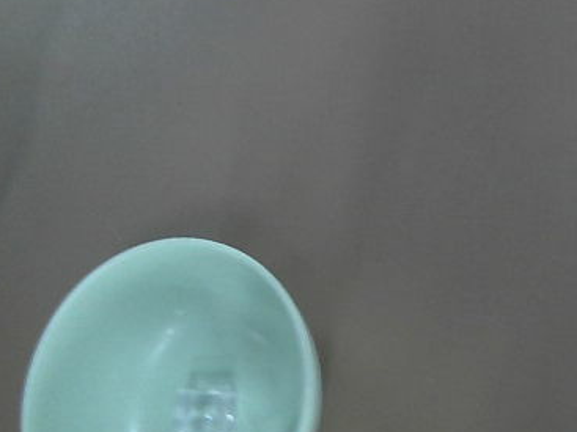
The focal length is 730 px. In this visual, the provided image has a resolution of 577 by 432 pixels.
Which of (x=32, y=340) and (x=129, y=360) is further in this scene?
(x=32, y=340)

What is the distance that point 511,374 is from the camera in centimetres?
29.9

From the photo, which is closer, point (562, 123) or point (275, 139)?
point (562, 123)

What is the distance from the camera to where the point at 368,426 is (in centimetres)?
31.6

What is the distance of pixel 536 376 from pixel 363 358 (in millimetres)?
77

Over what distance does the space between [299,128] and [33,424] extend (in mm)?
186

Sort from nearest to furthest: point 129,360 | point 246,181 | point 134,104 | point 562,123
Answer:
point 562,123 → point 129,360 → point 246,181 → point 134,104

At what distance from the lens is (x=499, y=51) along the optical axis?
1.142ft

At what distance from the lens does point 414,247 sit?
0.334 meters

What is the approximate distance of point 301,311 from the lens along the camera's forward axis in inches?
13.62

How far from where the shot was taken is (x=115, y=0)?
456 mm

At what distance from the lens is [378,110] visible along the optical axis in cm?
36.3

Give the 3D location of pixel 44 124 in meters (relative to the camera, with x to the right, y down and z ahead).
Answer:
(-0.141, -0.053, 0.447)

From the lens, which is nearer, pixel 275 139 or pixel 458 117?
pixel 458 117

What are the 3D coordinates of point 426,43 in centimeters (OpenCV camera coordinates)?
(6.9, -8.6, 36.5)

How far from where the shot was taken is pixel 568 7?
34.1 centimetres

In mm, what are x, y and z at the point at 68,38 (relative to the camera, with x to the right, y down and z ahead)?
(-131, -106, 461)

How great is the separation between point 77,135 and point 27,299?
97 mm

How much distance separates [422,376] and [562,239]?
0.086 meters

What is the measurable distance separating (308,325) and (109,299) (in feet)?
0.300

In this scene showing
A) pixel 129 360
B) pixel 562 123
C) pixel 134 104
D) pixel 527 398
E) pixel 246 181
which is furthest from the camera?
pixel 134 104

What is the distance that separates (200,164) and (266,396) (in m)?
0.132

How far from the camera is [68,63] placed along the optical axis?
0.455 metres
